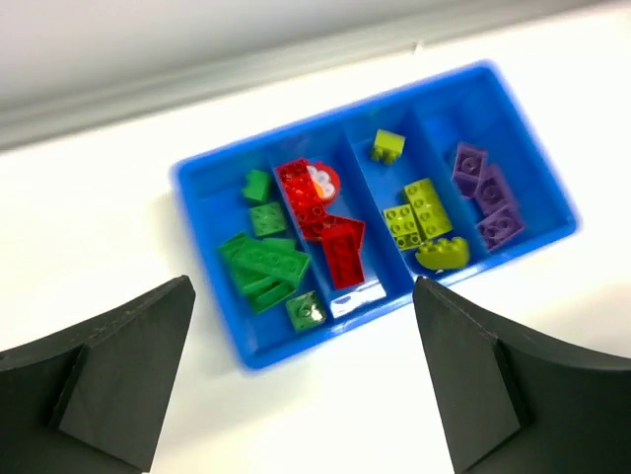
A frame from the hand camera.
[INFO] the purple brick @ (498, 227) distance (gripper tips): 34 cm.
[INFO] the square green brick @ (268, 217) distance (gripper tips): 26 cm.
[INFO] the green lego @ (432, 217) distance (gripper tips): 31 cm.
